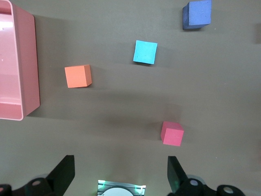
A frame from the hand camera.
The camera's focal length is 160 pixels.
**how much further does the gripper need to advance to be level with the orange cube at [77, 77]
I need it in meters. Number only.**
0.317

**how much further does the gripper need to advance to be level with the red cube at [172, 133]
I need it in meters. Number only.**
0.346

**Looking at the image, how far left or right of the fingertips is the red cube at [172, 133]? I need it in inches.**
5.6 right

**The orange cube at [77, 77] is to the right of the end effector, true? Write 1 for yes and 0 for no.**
0

